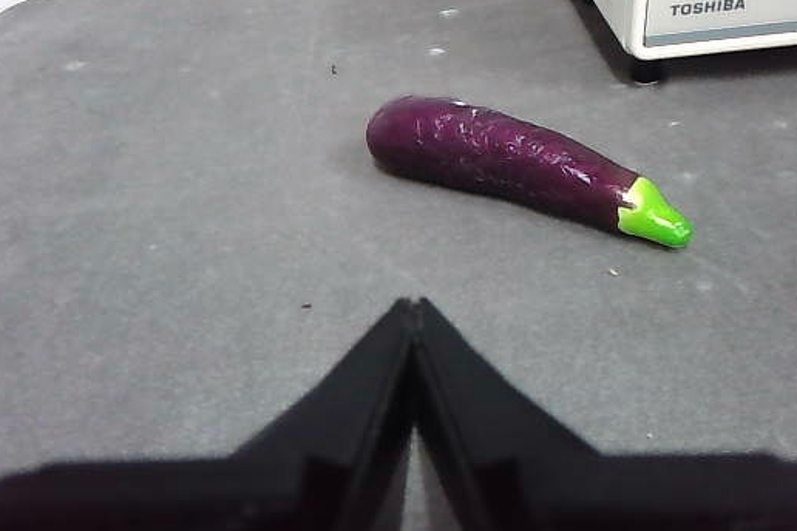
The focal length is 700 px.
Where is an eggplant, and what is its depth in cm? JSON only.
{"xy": [442, 141], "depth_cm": 35.0}
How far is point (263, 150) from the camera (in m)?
0.42
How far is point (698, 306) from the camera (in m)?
0.28
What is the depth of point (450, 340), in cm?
10.9
